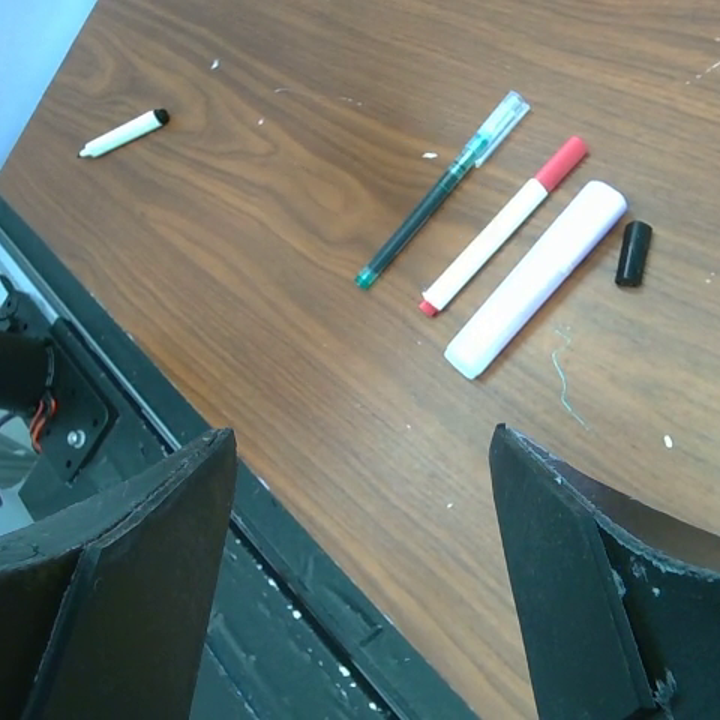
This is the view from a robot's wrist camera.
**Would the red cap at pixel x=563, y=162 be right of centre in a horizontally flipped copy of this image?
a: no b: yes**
a

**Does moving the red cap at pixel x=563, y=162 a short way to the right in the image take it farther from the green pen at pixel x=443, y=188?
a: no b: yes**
b

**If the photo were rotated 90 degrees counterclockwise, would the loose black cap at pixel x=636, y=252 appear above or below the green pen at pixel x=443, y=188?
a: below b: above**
b

